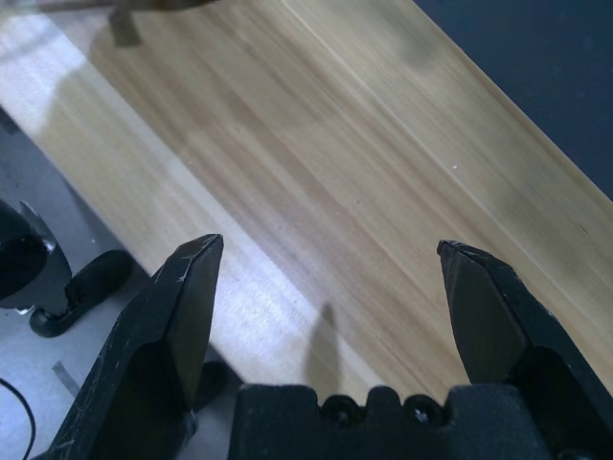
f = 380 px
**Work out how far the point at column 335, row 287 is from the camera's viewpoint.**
21.7 cm

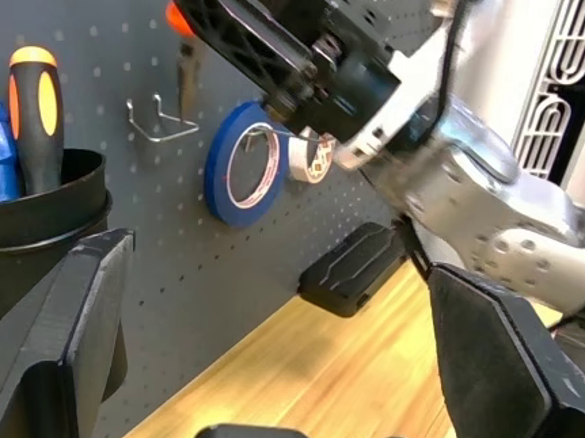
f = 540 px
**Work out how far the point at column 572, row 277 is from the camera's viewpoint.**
28.9 cm

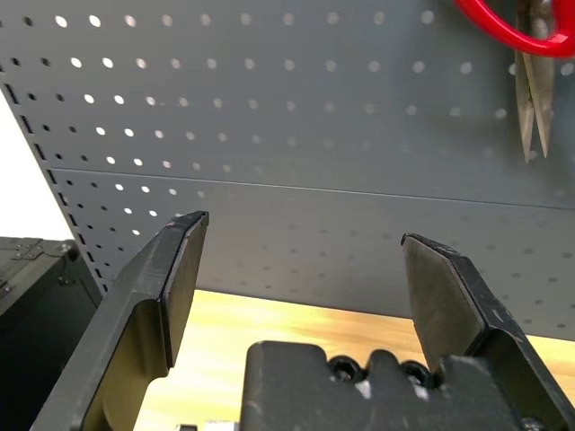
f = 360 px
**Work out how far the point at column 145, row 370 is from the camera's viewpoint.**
8.5 cm

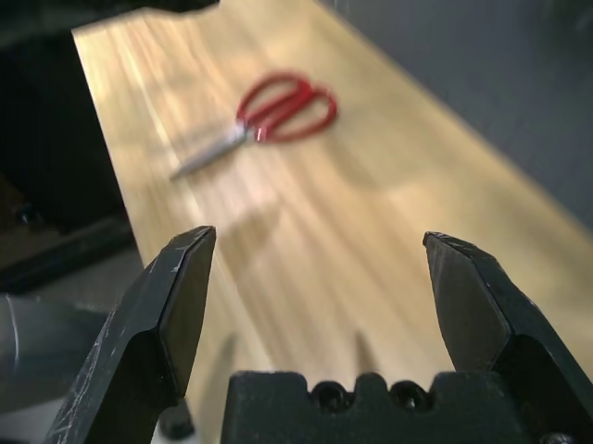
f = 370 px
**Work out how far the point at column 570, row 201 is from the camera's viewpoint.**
25.4 cm

